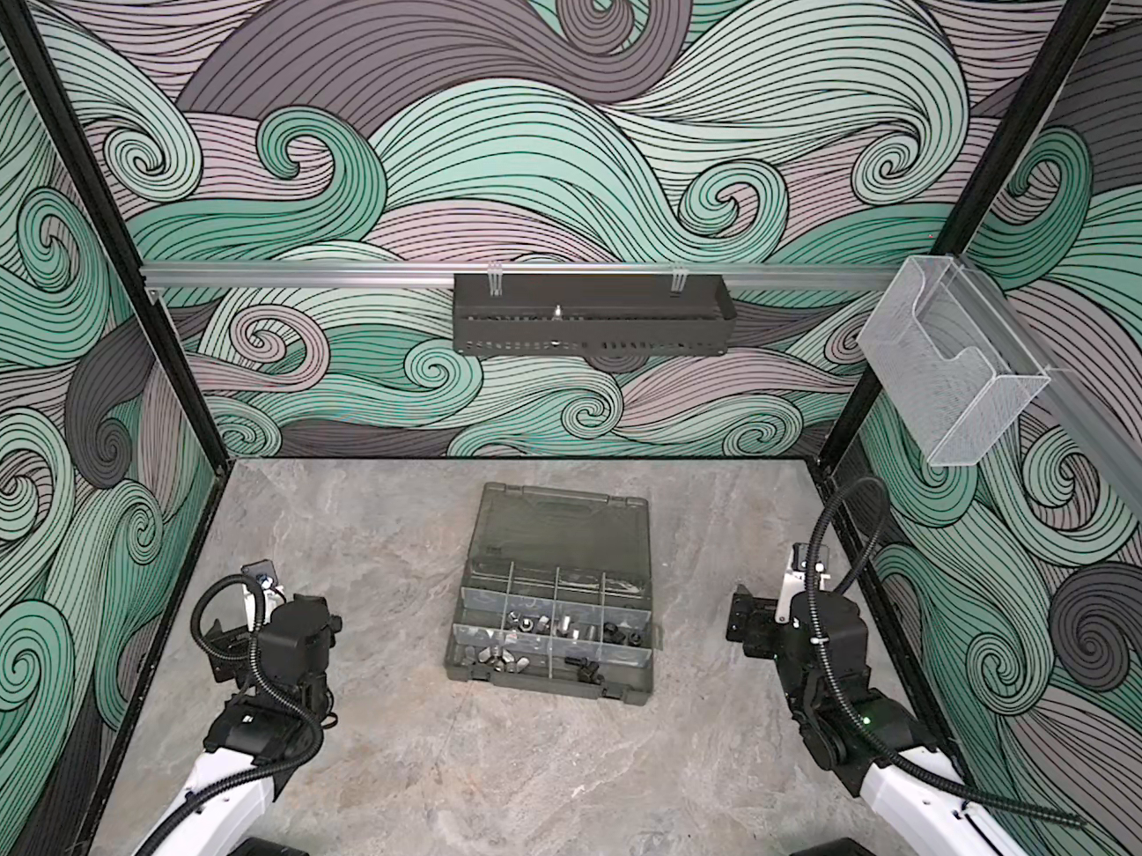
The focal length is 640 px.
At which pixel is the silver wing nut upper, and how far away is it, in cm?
(502, 660), 95.5 cm
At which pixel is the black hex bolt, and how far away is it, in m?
(587, 674), 0.934 m
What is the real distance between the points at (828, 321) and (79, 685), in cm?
125.4
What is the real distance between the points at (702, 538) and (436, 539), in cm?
46.7
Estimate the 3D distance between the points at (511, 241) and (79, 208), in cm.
59.1
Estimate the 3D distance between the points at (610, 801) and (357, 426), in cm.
79.6
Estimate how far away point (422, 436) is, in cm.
123.0
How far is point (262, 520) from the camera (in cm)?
114.9
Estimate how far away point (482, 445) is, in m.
1.255
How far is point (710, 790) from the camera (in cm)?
84.8
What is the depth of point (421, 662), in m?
0.967
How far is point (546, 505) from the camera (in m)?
1.163
